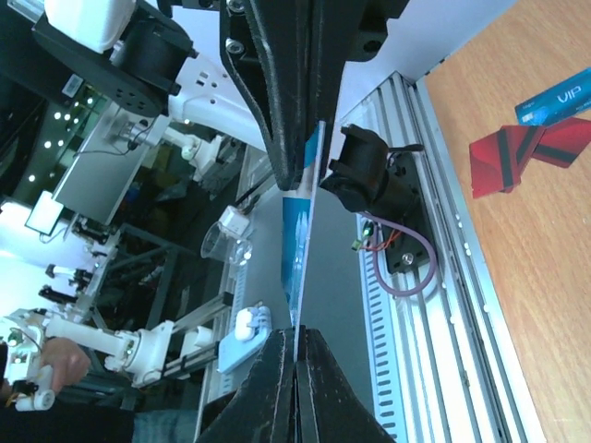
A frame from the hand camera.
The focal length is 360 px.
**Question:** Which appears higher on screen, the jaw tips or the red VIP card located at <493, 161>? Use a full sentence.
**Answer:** In the shot, the red VIP card located at <493, 161> appears higher than the jaw tips.

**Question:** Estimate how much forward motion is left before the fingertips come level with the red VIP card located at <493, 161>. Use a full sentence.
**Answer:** Counting only the direction the gripper points, the red VIP card located at <493, 161> is ahead of the jaw tips by 352 mm.

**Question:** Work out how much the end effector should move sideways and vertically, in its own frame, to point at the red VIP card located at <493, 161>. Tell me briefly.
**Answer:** You'd move 238 mm right and 55 mm down.

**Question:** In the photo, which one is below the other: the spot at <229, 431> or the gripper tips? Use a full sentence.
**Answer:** In the photo, the spot at <229, 431> is below the gripper tips.

